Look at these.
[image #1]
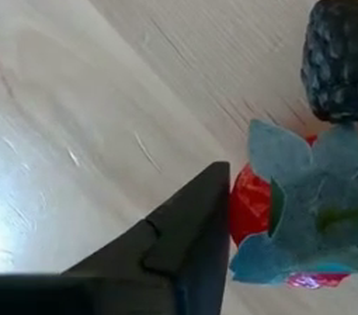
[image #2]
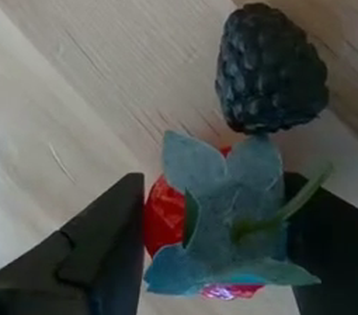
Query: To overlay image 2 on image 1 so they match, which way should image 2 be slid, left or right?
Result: right
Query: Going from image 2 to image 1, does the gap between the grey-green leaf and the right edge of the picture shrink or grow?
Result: shrink
